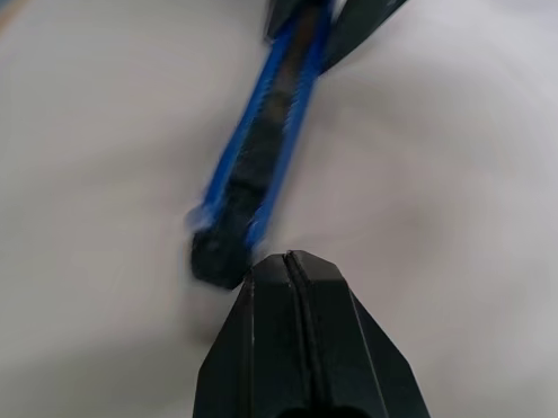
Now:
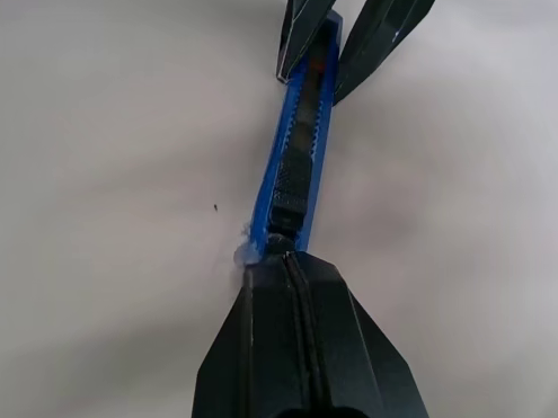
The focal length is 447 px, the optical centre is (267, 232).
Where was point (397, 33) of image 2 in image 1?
out of view
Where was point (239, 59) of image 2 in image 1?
[219, 27]
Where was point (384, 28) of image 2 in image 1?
out of view
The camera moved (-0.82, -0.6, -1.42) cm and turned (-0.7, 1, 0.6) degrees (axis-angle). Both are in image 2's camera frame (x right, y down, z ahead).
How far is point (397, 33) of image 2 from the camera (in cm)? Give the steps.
Same point in image 1: out of view, so can't triangulate
Depth by eye: about 13.5 cm
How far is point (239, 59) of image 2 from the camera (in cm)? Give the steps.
Same point in image 1: (219, 27)
Lens distortion: small
Corrected for the turn = (219, 27) rotated by (0.7, -1, -0.6) degrees = (209, 20)
Shift in y = 20 - 59 = -39 px
Pixels from centre = 20 - 232 = -212 px
Depth = (focal length * move down - pixels from centre * move ahead) / shift = (447 * (-0.6) - (-212) * (-1.42)) / (-39) = (-268.2 - 301.04) / (-39) = -569.24 / (-39) = 14.6 cm
